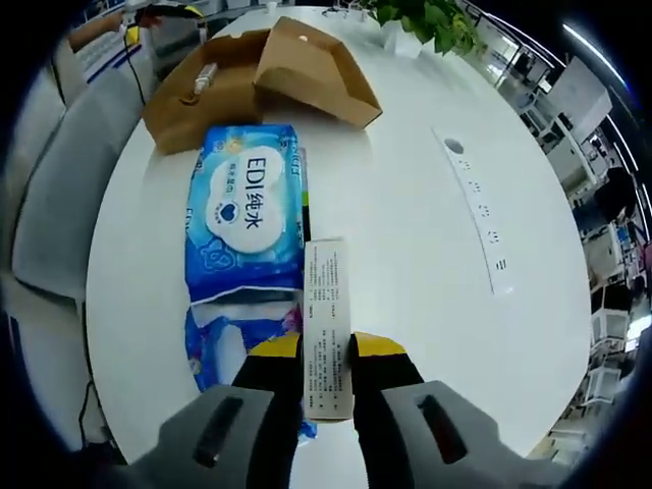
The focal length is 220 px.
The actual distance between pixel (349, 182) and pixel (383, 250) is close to 8.6 cm.
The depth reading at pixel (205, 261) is 15.8 cm.
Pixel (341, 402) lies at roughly 9.0 cm from the camera.
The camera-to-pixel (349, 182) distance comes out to 24.0 cm.
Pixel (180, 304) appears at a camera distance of 17.2 cm.
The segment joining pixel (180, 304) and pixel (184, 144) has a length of 20.6 cm.
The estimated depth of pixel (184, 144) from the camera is 22.2 cm.
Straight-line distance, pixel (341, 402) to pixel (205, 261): 14.6 cm.
